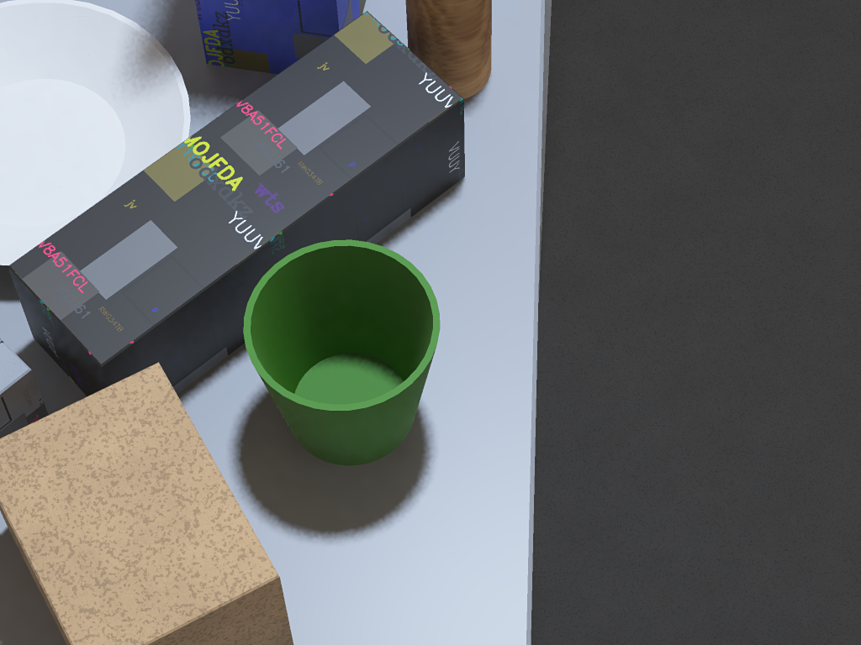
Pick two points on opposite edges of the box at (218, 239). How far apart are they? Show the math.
True size ≈ 21.7 cm
Endpoints: (52, 358), (443, 80)
Size in the image = √((443 - 52)² + (358 - 80)²) = 480 px
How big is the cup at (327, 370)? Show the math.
True size ≈ 9.6 cm
Endpoints: (304, 447), (367, 242)
Size in the image = √((367 - 304)² + (447 - 242)²) = 214 px
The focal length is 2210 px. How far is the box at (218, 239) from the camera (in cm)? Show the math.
Distance from the camera = focal length × true size / size in the image = 2210 × 21.7 / 480 = 99.9 cm
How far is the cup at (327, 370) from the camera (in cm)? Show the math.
Distance from the camera = focal length × true size / size in the image = 2210 × 9.6 / 214 = 99.1 cm
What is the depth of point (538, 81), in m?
1.084
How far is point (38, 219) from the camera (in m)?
1.045
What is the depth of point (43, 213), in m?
1.047
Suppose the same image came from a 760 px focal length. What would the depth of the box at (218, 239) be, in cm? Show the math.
Distance from the camera = focal length × true size / size in the image = 760 × 21.7 / 480 = 34.4 cm
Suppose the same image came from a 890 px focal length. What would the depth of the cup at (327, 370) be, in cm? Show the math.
Distance from the camera = focal length × true size / size in the image = 890 × 9.6 / 214 = 39.9 cm
